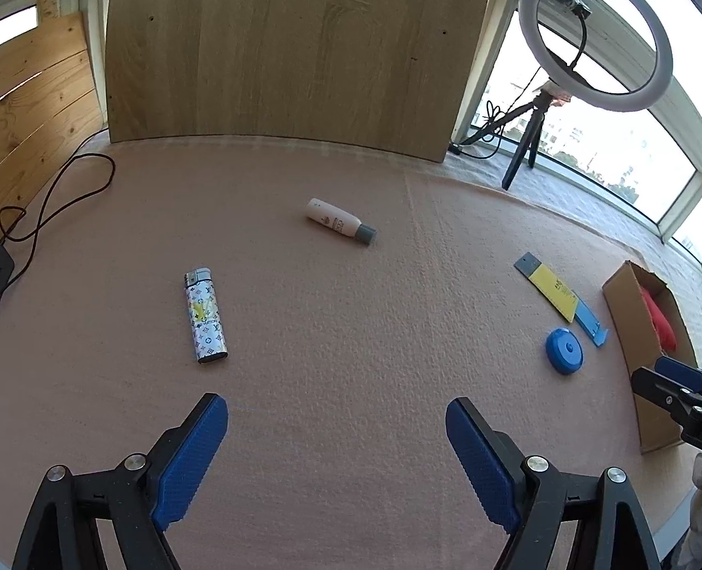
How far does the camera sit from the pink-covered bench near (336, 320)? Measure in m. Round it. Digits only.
0.25

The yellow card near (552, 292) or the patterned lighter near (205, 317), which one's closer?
patterned lighter

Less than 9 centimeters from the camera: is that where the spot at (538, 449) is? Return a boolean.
False

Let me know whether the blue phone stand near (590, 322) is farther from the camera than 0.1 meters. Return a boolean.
True

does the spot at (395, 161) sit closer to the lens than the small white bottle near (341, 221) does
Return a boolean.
False

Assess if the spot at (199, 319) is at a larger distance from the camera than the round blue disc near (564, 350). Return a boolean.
False

